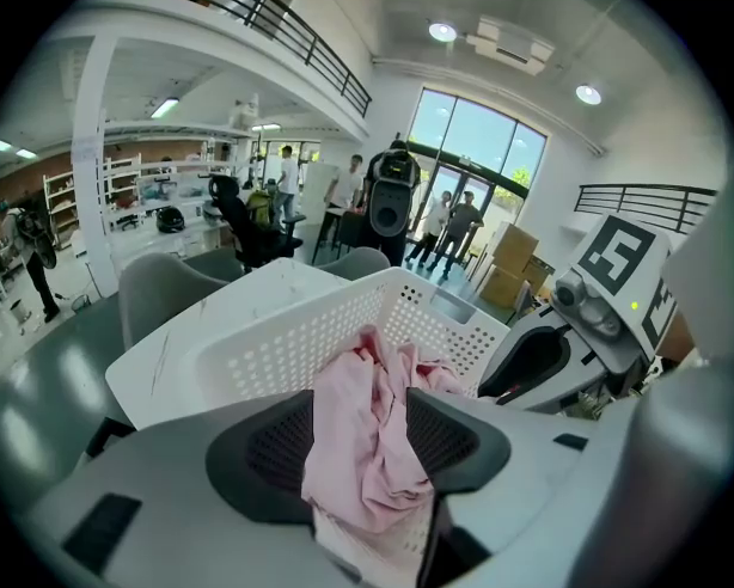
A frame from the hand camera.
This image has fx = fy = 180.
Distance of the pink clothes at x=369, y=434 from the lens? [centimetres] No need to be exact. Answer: approximately 19 centimetres
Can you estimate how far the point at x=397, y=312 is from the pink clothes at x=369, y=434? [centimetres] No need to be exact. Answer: approximately 24 centimetres
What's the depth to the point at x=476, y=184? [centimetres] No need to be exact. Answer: approximately 371 centimetres
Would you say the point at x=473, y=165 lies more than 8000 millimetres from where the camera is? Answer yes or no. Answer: no
